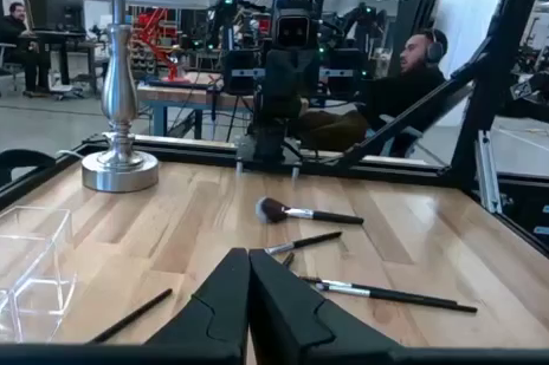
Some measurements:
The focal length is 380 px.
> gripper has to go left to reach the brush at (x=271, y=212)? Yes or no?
No
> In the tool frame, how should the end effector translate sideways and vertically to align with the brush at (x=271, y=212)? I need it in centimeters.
Right: 6.4 cm; down: 14.2 cm
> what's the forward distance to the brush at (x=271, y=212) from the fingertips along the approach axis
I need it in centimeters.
41.3 cm
